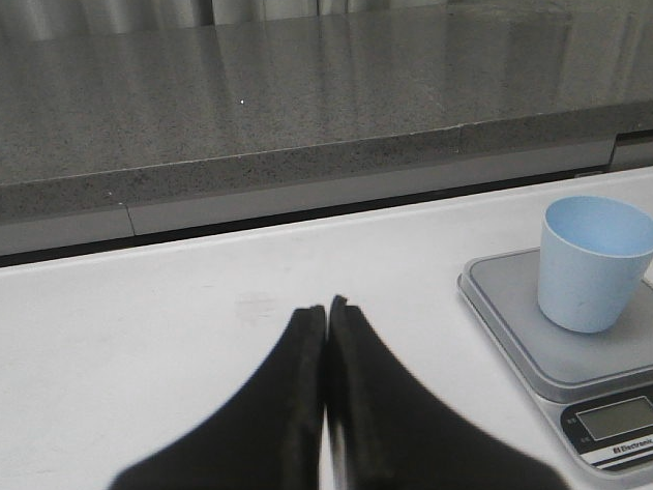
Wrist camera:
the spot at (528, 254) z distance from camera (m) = 0.465
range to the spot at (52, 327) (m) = 0.471
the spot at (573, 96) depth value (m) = 0.611
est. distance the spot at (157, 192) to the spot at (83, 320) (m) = 0.145
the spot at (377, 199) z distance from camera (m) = 0.608
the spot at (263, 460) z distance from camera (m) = 0.062
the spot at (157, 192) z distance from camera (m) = 0.533
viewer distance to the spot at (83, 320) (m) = 0.476
